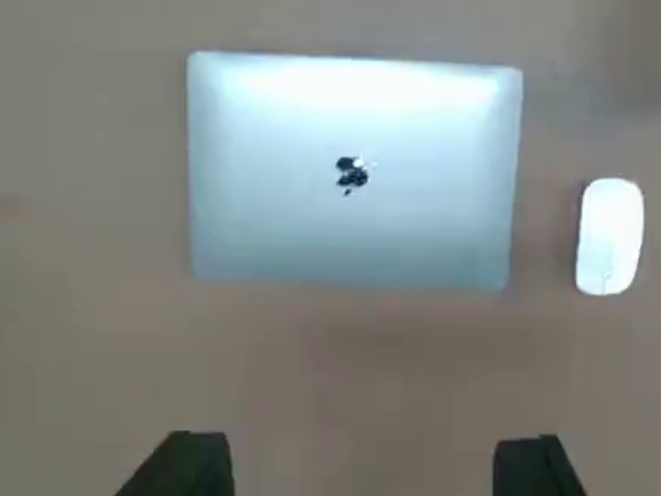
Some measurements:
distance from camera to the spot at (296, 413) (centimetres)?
64.1
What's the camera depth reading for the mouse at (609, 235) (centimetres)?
55.5
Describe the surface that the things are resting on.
They are on a plain, smooth brownish surface.
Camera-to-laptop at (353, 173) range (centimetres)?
57.9
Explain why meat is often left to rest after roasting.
Resting lets the juices settle back through the meat, so less is lost when it is cut.
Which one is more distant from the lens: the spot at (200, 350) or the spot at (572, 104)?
spot at (200, 350)
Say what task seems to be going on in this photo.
A gripper seems to be positioned near a closed laptop and a mouse, perhaps to pick up or move one of them.
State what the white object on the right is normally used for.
Moving a computer's cursor and clicking
